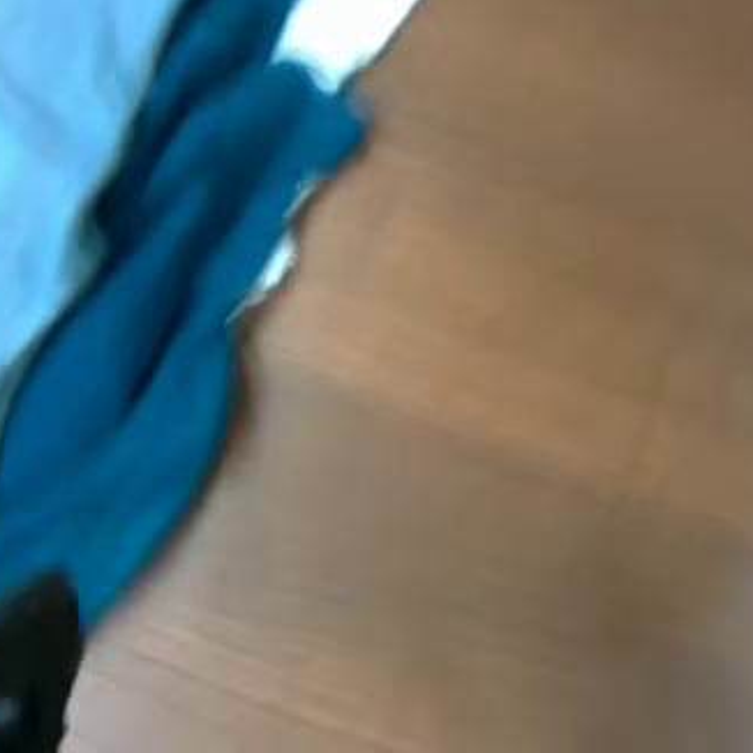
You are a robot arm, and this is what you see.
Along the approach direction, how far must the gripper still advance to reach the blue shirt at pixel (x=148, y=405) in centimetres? 19.7 cm.
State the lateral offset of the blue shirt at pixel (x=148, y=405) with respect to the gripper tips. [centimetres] 12.6 cm to the left.
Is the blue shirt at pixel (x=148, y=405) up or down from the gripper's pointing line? Down.
